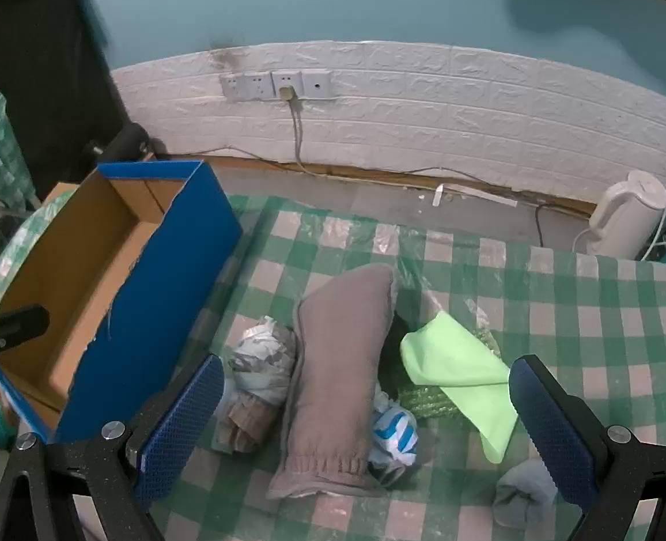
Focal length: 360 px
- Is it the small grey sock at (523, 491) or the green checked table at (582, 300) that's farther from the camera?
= green checked table
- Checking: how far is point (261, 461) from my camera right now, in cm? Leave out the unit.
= 27.9
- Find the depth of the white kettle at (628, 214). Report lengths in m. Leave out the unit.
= 0.575
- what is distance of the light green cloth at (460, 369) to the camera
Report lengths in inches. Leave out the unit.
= 11.5
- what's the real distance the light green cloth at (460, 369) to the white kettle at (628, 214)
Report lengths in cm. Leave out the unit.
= 63.7
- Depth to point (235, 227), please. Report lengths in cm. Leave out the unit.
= 41.8
